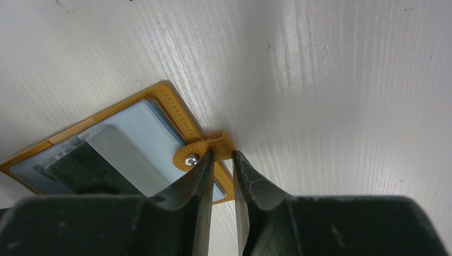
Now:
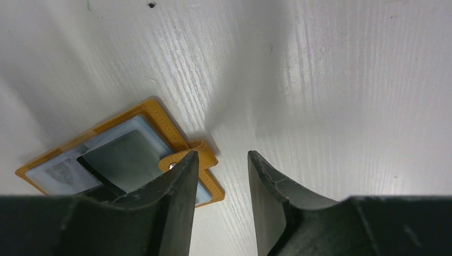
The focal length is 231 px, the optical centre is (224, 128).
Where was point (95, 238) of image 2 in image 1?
on the gripper
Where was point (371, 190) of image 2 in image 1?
[374, 193]
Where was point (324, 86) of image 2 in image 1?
[328, 87]
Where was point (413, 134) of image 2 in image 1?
[422, 136]
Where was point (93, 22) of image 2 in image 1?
[63, 17]
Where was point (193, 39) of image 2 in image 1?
[181, 37]
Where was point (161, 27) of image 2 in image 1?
[143, 23]
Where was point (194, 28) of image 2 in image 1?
[181, 24]
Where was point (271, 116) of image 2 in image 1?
[269, 119]
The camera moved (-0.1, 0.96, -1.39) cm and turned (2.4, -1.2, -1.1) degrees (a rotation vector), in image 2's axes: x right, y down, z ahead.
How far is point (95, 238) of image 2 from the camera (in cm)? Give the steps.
Same point in image 1: it moves with the camera, so can't triangulate
Estimated depth: about 3.8 cm
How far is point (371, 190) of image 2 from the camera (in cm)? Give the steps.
Same point in image 1: (374, 193)
Lens distortion: small
With the camera's turn undone = (374, 193) rotated by (-2.4, 1.2, 1.1) degrees = (382, 208)
Parallax in y = 208 - 190 = 18 px
Pixels from centre = 208 - 128 = 80 px
Depth = (focal length * move down - pixels from centre * move ahead) / parallax = (231 * 0.96 - 80 * (-1.39)) / 18 = (221.76 - (-111.2)) / 18 = 332.96 / 18 = 18.5 cm
